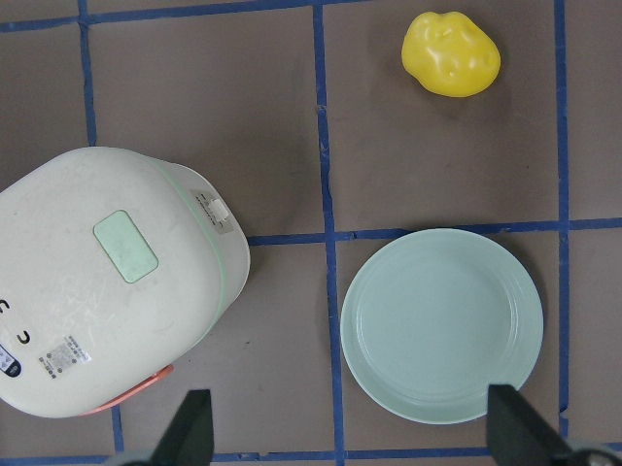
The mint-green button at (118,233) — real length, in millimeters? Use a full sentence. In real life, the mint-green button at (118,233) is about 45mm long.
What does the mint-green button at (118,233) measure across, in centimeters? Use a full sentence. For the mint-green button at (118,233), the width is 2.6cm.
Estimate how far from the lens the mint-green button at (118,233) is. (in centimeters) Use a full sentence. Relative to the camera, the mint-green button at (118,233) sits at a depth of 29.7cm.
